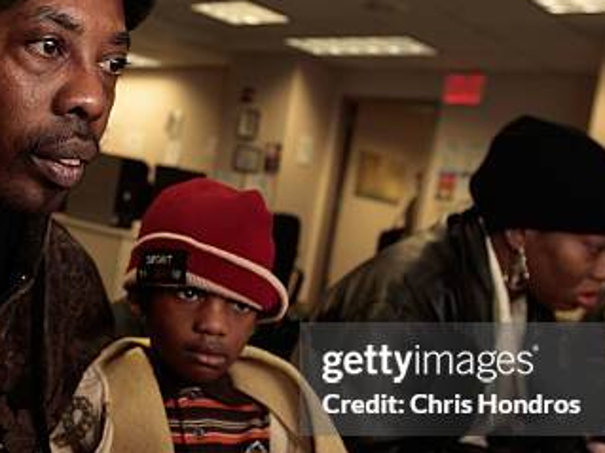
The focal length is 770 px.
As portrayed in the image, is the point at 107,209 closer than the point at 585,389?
No

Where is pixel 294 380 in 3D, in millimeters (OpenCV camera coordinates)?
(-15, 268, 1341)

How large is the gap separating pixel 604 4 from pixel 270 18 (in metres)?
2.59

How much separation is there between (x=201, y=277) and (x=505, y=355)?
2.66 ft

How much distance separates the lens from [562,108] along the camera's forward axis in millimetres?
7191

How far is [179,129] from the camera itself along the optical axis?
31.5ft

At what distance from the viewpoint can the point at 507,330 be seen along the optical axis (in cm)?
176

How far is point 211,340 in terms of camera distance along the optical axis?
1.25m

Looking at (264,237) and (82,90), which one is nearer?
(82,90)

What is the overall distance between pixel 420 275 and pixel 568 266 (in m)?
0.36

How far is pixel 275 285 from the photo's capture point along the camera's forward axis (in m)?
1.32

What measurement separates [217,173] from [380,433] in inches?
288

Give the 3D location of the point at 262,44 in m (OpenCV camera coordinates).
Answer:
(-0.41, -1.82, 7.73)

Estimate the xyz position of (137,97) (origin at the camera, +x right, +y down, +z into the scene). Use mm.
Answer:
(-2243, -1756, 10258)

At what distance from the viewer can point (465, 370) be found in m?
1.66

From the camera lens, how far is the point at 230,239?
4.23 feet

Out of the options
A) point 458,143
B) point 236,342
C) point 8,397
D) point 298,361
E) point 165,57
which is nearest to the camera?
point 8,397

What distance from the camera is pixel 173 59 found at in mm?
9255

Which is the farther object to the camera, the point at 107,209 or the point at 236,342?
the point at 107,209

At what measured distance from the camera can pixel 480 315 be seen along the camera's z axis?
1.69 m

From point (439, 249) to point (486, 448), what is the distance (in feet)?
1.40

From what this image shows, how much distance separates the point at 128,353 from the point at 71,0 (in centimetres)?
63

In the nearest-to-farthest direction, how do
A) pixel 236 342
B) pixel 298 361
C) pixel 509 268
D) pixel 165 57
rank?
pixel 236 342 < pixel 298 361 < pixel 509 268 < pixel 165 57
